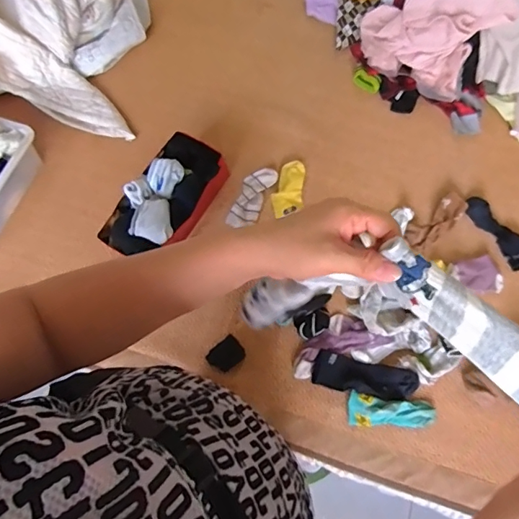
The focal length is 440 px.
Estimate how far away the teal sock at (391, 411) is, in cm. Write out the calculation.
Endpoints: (346, 407), (435, 419)
Real span ≈ 16.5 cm
Apparent span = √((435 - 346)² + (419 - 407)²) = 90 px
Distance = focal length · real span / apparent span = 440 · 16.5 / 90 = 80.7 cm
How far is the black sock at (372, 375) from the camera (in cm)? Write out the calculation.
Endpoints: (311, 366), (416, 390)
Real span ≈ 20.5 cm
Apparent span = √((416 - 311)² + (390 - 366)²) = 108 px
Distance = focal length · real span / apparent span = 440 · 20.5 / 108 = 83.5 cm
